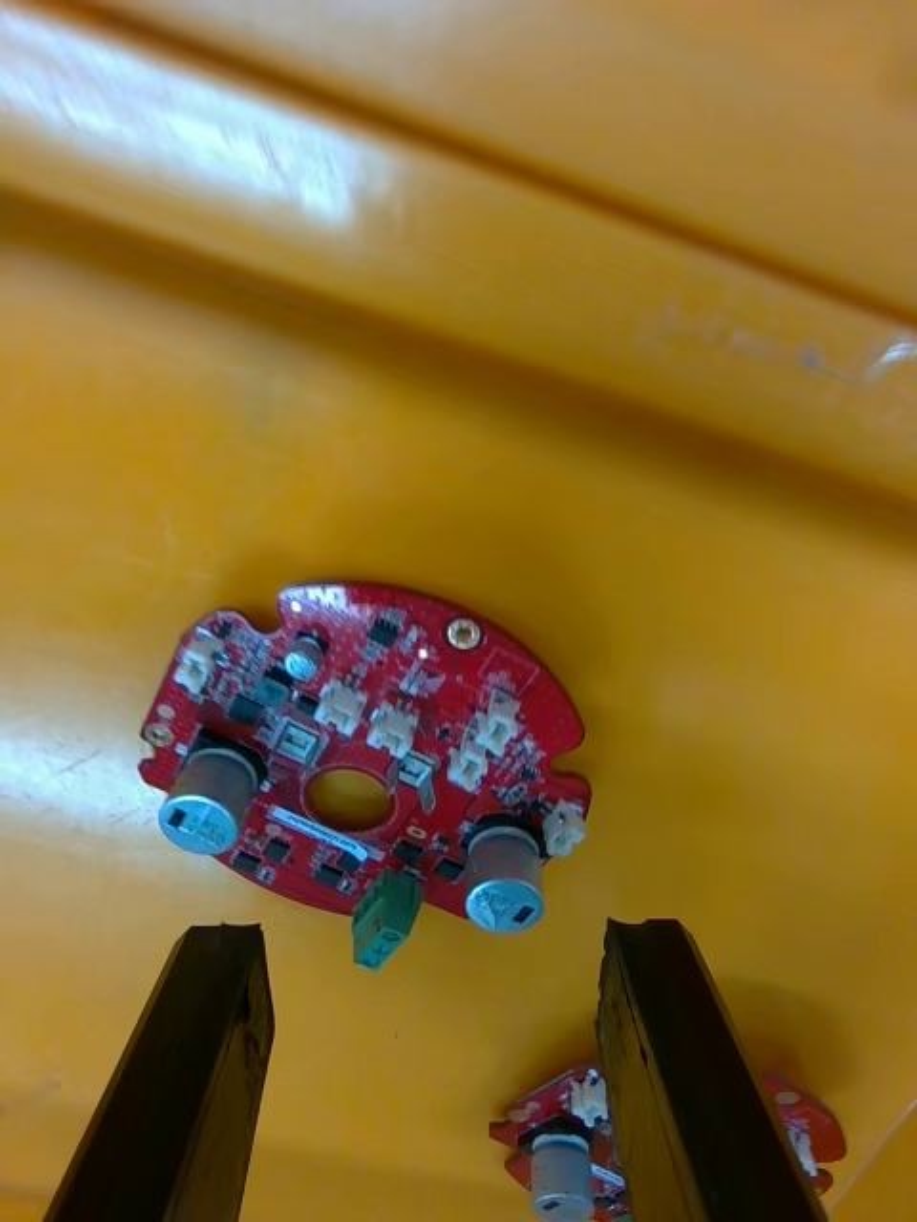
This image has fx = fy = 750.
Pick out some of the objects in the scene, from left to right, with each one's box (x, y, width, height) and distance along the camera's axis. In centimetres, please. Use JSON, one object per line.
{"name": "red circuit board", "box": [139, 584, 451, 332], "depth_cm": 14.7}
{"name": "red circuit board", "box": [489, 1065, 140, 157], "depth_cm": 19.7}

